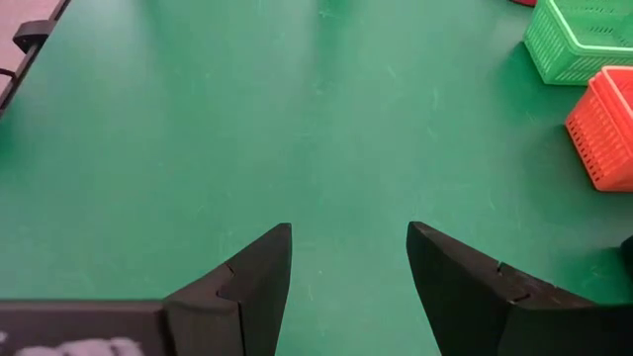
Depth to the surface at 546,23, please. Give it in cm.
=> roughly 37.0 cm
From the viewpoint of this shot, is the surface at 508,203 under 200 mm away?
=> nope
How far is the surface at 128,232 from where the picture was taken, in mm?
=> roughly 265 mm
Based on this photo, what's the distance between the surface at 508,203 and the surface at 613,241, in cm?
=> roughly 9.7 cm
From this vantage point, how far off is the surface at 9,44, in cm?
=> roughly 37.4 cm
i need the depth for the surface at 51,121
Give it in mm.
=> roughly 313 mm
